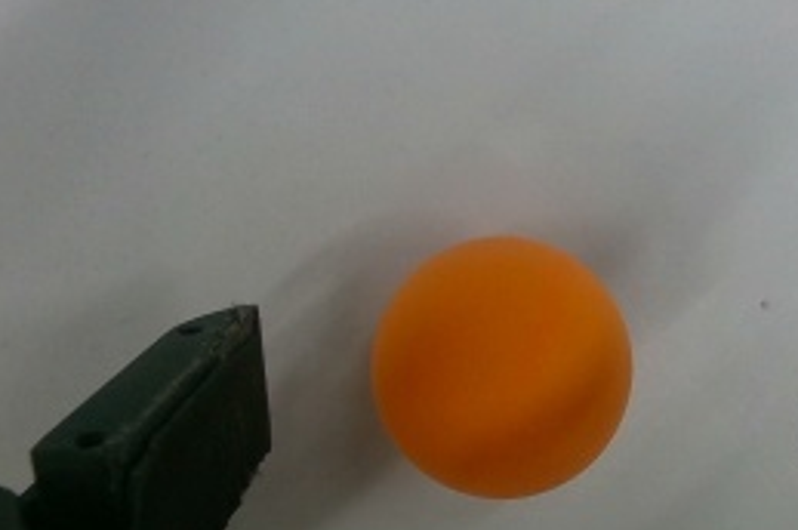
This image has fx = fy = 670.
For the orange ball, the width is 39 mm.
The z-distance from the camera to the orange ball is 97 mm.
